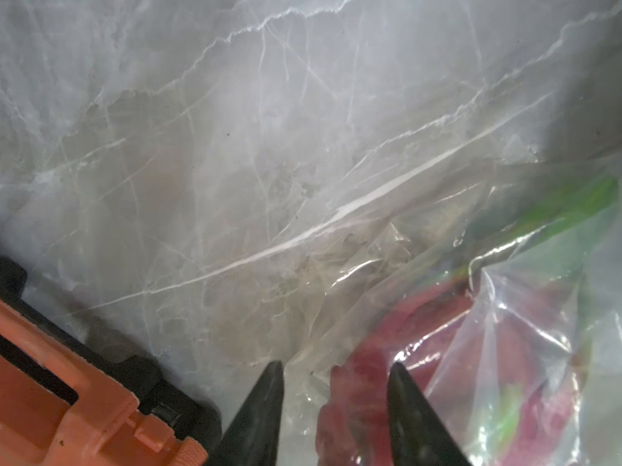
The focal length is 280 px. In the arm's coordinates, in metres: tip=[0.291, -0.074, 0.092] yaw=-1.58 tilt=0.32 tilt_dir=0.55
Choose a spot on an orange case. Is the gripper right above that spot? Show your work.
Orange case: pixel (4, 429)
Going straight down, the gripper lands at: (356, 279)
Offset right in the image ~ -0.206 m
Offset up in the image ~ -0.079 m
Image right, in the arm's axes = (cos(yaw), sin(yaw)) = (cos(-1.58), sin(-1.58)) = (-0.009, -1.000)
Image up, in the arm's axes = (-sin(yaw), cos(yaw)) = (1.000, -0.009)
Move = offset right * image right + offset up * image up = -0.206 * (-0.009, -1.000) + (-0.079) * (1.000, -0.009) = (-0.077, 0.207) m
New position = tip + move = (0.291, -0.074) + (-0.077, 0.207) = (0.214, 0.133) m
Length of the move = sqrt((-0.077)**2 + 0.207**2) = 0.221 m
Lined up (within 0.02 m)? 0.221 >= 0.02, so no
